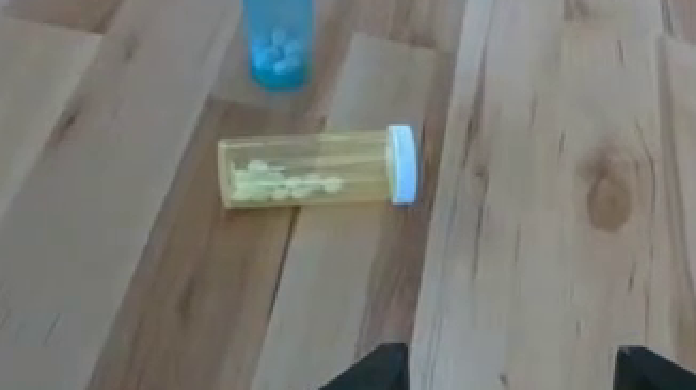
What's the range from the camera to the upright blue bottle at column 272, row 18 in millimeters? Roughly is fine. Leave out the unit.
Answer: 253
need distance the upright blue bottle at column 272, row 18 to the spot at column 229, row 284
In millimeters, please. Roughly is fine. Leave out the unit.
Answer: 94
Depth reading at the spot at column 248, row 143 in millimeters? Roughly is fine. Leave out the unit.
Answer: 240
